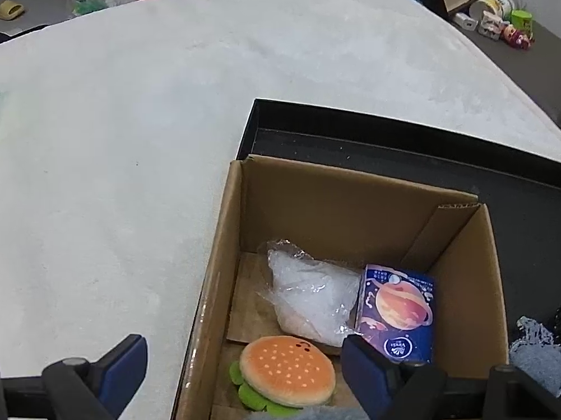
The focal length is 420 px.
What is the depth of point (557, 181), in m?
0.34
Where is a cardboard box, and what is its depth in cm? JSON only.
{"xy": [361, 219], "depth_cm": 25.1}
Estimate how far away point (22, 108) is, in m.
0.44
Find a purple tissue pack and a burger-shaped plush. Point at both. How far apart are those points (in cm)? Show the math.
Purple tissue pack: at (395, 302), depth ≈ 25.6 cm
Burger-shaped plush: at (280, 376), depth ≈ 22.3 cm
Difference across the image ≈ 8.5 cm
Depth difference = 25.6 − 22.3 = 3.3 cm
Straight-line distance = √(difference across the image² + depth difference²) = √(8.5² + 3.3²) = 9.1 cm
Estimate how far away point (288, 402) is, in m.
0.21
